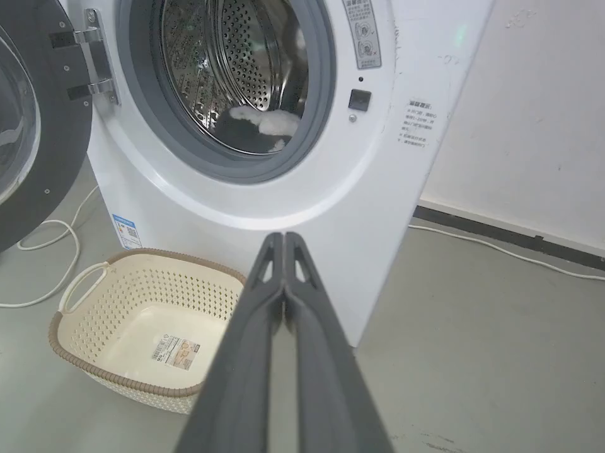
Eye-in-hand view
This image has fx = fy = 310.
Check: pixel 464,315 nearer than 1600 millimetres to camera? yes
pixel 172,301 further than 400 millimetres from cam yes
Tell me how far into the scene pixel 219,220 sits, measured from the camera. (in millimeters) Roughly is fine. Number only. 550
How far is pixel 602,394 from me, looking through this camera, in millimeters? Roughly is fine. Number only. 620
